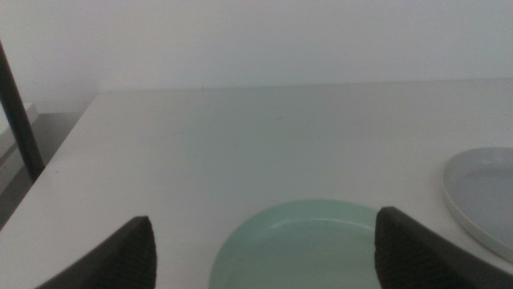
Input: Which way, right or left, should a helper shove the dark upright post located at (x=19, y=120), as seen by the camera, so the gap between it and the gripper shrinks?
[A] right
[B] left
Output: A
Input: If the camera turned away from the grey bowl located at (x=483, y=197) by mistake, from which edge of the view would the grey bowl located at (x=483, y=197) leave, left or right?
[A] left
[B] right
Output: B
